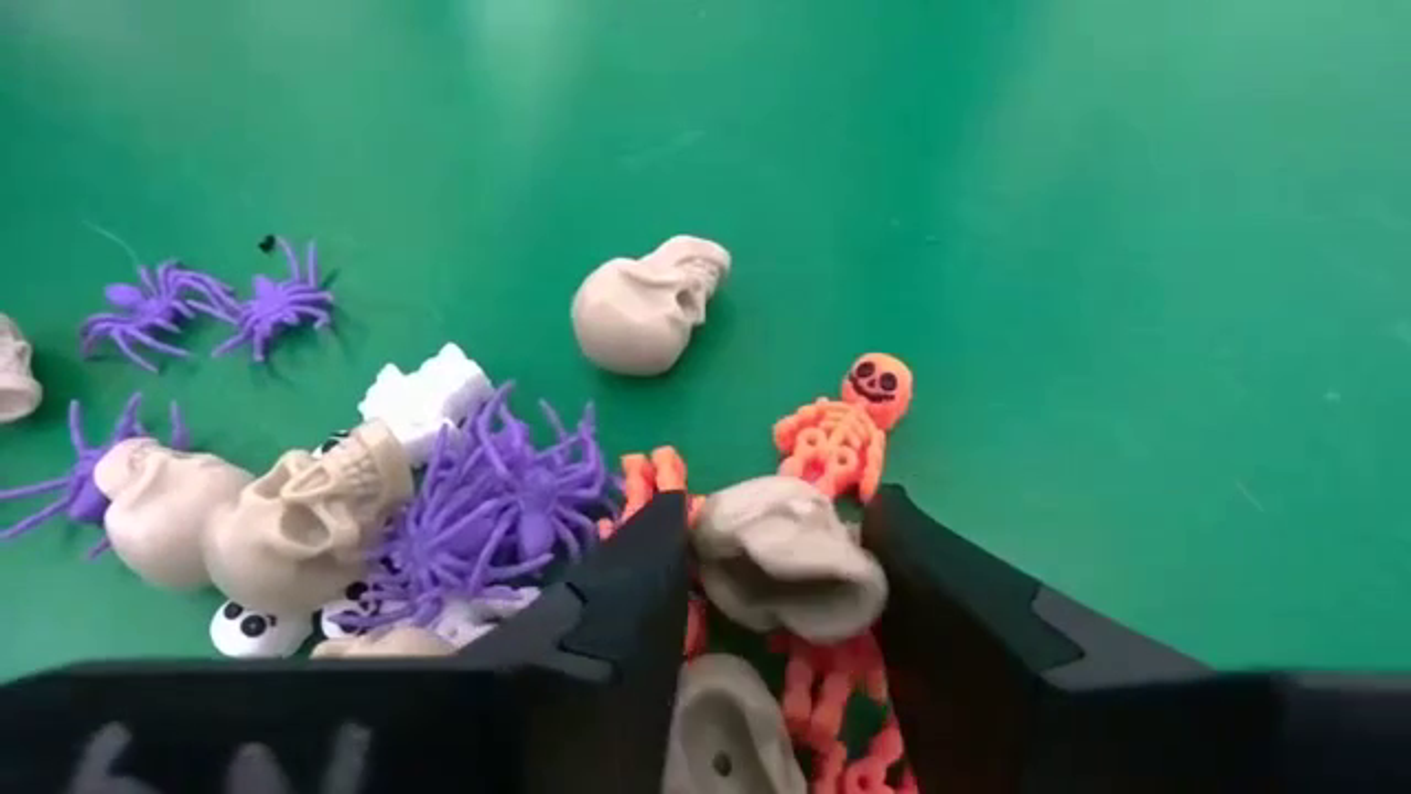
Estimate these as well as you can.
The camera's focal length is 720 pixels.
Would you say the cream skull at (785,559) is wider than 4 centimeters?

no

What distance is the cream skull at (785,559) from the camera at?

approx. 9.5 centimeters

